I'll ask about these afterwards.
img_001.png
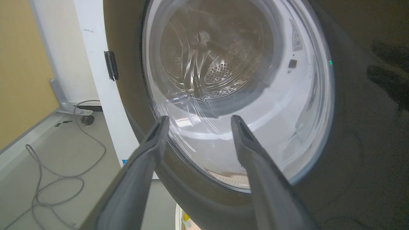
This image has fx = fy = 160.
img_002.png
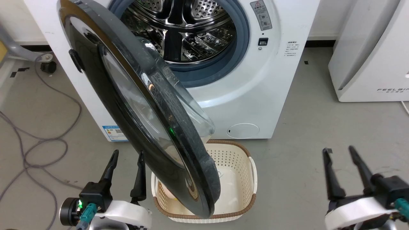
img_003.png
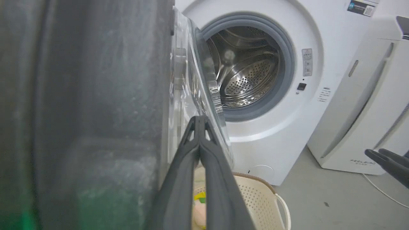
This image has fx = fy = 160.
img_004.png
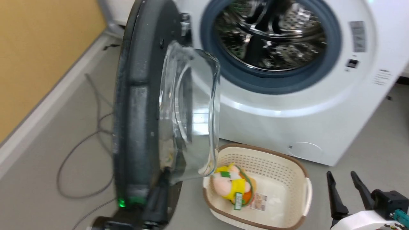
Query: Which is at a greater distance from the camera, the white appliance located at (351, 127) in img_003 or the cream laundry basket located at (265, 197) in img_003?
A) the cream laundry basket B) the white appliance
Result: B)
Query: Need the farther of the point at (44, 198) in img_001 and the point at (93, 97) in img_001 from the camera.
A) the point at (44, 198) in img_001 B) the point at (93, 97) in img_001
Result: B)
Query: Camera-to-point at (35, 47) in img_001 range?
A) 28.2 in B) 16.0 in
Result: A)
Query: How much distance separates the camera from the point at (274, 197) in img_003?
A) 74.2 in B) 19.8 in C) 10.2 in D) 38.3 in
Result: B)
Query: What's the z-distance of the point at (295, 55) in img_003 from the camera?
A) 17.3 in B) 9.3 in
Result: A)
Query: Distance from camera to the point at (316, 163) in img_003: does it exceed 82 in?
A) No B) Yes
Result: A)
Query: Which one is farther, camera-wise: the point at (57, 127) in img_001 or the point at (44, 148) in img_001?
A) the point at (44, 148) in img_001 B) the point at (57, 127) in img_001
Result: B)
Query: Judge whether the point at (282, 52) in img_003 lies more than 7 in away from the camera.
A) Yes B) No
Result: A)
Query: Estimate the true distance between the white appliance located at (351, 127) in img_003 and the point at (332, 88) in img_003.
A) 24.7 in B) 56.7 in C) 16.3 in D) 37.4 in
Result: C)
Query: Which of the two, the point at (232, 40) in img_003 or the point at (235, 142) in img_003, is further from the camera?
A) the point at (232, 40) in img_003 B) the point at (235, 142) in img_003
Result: A)
